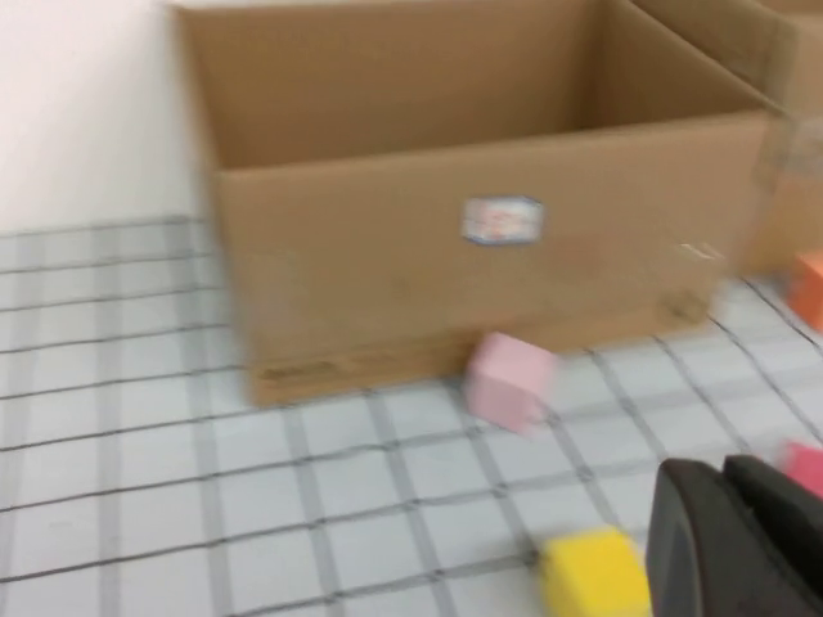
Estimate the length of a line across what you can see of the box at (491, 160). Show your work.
Real size ~ 28.3 cm
Opposite edges: (215, 207), (768, 115)
Size in pixels = sqrt((768 - 215)**2 + (207 - 115)**2) = 561 px
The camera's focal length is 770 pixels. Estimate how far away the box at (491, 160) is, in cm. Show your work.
Distance = focal length * real size / size in pixels = 770 * 28.3 / 561 = 38.8 cm
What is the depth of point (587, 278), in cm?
43.9
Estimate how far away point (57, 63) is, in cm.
49.5
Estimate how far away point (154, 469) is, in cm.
40.3
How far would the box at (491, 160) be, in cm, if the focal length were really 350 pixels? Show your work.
Distance = focal length * real size / size in pixels = 350 * 28.3 / 561 = 17.7 cm
